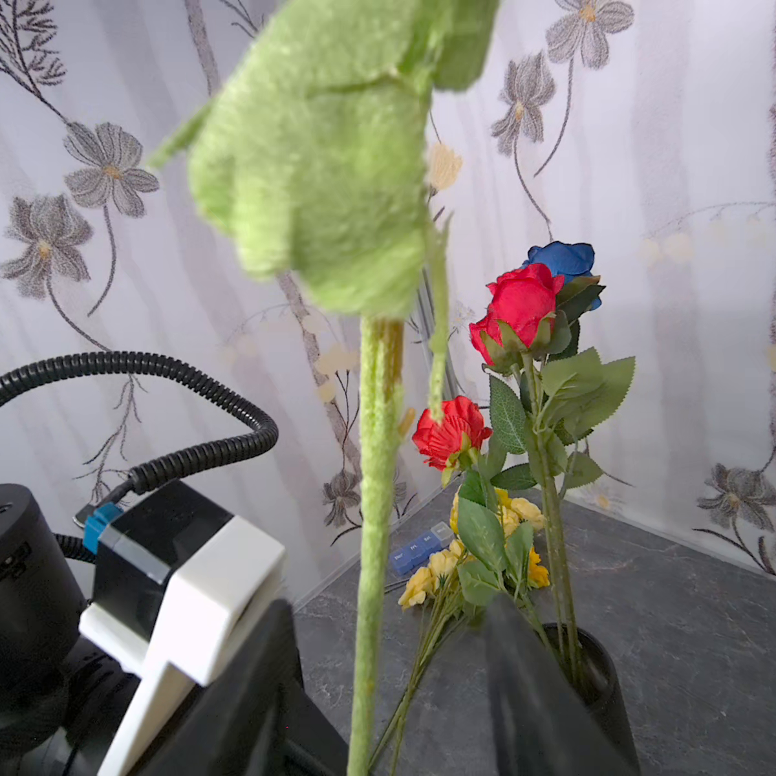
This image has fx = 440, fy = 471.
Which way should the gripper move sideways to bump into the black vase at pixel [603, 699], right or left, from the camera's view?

right

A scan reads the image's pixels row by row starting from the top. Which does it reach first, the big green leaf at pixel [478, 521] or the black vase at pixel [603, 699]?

the big green leaf

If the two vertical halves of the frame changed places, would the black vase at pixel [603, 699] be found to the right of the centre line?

no

